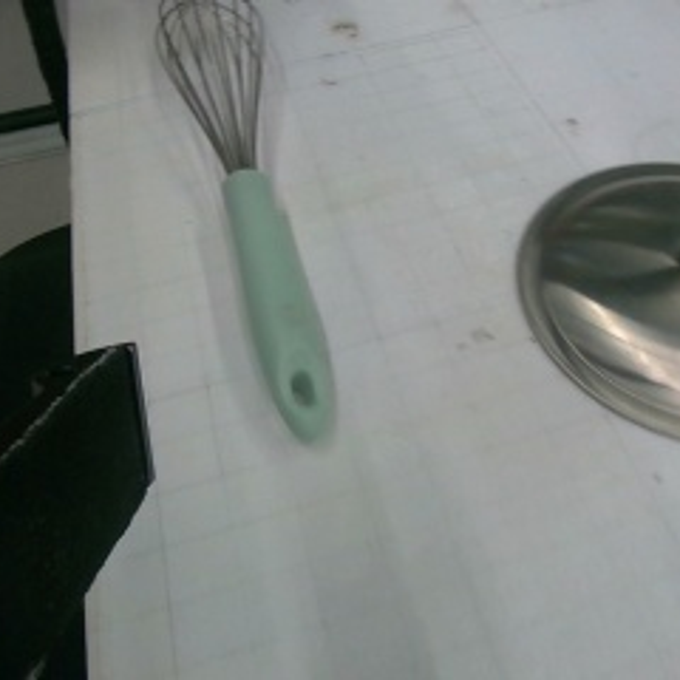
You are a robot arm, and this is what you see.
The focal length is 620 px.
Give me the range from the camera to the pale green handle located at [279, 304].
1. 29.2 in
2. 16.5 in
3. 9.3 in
3
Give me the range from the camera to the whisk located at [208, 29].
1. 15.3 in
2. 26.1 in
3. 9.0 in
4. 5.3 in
1
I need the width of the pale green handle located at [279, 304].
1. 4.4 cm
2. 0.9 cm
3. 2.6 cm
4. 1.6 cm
3
